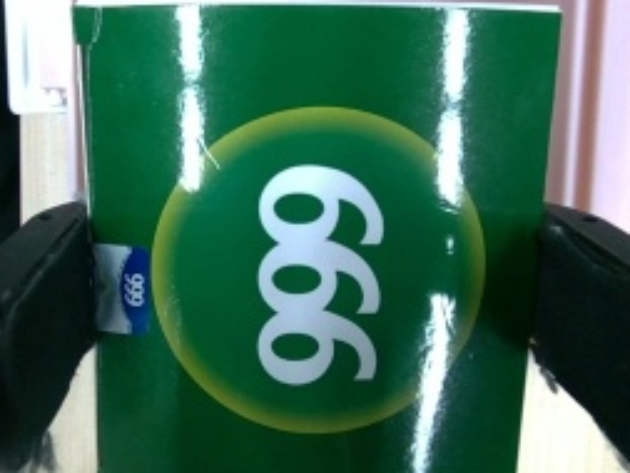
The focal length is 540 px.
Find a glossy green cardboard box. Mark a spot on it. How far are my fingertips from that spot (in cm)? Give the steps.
Where the fingertips would meet: pixel (300, 222), depth ≈ 11.2 cm
Glossy green cardboard box: pixel (319, 133), depth ≈ 8.1 cm
Ahead = object depth - fingertip depth = 8.1 - 11.2 = -3.1 cm
Right of the fingertips ≈ 0.0 cm
Down from the fingertips ≈ -1.5 cm
Straight-line distance = sqrt(ahead^2 + right^2 + down^2) = sqrt((-3.1)^2 + 0.0^2 + (-1.5)^2) = 3.4 cm
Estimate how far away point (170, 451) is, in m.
0.091
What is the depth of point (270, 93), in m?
0.080
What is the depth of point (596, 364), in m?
0.075
